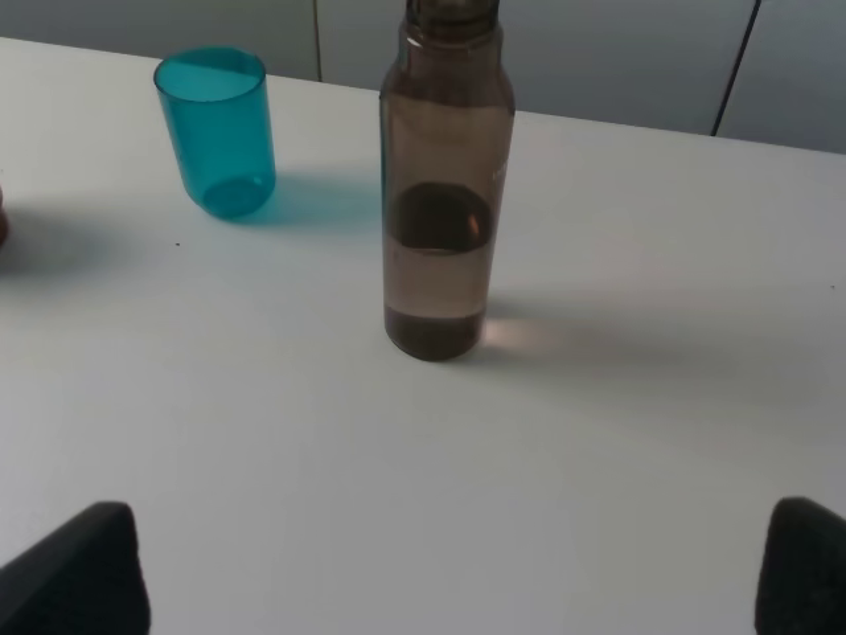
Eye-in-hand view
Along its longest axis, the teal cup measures 11.5 cm.
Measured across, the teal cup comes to 6.5 cm.
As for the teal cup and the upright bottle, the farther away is the teal cup.
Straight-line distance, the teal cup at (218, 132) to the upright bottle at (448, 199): 20.0 cm.
